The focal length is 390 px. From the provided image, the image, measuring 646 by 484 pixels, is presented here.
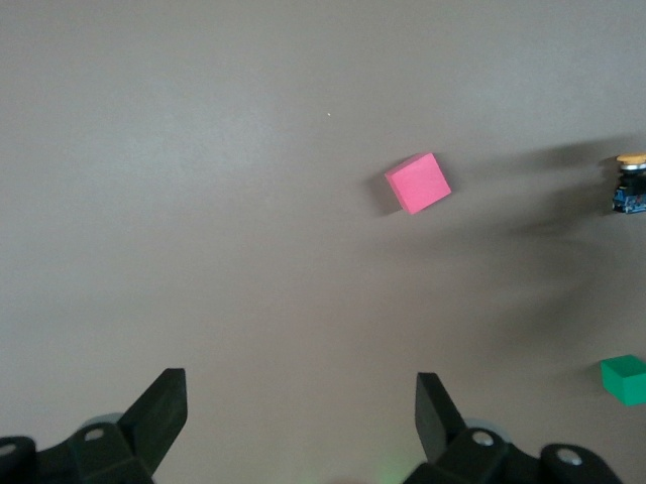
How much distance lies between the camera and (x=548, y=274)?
591mm

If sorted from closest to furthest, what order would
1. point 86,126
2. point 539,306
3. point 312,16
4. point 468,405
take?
1. point 312,16
2. point 86,126
3. point 539,306
4. point 468,405

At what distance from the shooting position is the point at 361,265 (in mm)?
592

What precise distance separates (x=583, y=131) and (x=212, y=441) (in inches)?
29.72

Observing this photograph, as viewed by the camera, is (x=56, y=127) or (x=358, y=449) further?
(x=358, y=449)

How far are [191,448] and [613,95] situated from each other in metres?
0.85

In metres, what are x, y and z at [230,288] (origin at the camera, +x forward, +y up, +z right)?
(0.603, -0.066, -0.147)

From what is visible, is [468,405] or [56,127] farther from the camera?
[468,405]

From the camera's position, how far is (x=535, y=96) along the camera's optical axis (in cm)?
53.4

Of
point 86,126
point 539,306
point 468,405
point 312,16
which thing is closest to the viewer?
point 312,16

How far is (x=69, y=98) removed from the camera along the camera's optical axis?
543mm

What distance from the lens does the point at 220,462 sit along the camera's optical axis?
675 millimetres

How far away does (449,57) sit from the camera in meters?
0.53

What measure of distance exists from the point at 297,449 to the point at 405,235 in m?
0.41

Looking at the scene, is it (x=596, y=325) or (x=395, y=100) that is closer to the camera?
(x=395, y=100)

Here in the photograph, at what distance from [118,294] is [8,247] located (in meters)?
0.18

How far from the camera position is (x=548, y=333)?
2.009ft

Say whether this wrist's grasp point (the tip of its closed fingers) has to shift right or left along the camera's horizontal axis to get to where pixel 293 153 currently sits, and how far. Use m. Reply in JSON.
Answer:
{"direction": "left", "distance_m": 0.036}

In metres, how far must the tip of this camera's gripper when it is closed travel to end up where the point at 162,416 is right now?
0.06

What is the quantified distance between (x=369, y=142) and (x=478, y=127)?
0.15 meters

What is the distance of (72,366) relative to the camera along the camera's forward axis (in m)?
0.64

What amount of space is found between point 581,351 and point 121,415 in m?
0.70

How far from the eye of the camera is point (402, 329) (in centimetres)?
61.4

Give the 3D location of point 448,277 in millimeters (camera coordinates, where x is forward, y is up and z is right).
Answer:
(594, -48, 186)

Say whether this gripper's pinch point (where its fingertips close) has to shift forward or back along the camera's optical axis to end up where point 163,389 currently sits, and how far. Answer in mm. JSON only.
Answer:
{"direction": "back", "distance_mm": 32}

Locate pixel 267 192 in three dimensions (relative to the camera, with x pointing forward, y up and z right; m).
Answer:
(0.568, 0.079, -0.084)

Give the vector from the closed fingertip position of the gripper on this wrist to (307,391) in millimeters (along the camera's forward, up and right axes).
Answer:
(477, -177, -21)
